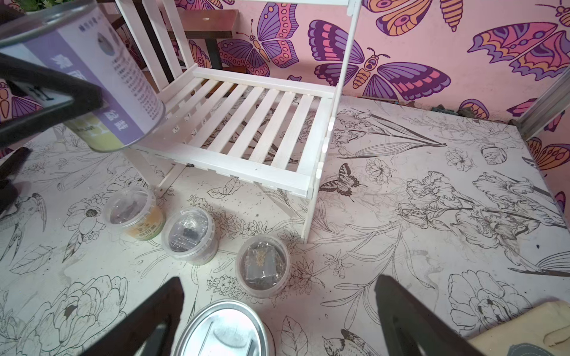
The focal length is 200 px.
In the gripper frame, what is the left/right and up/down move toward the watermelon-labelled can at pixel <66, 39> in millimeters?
137 mm left / 103 mm up
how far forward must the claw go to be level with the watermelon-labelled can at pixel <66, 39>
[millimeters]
86 mm
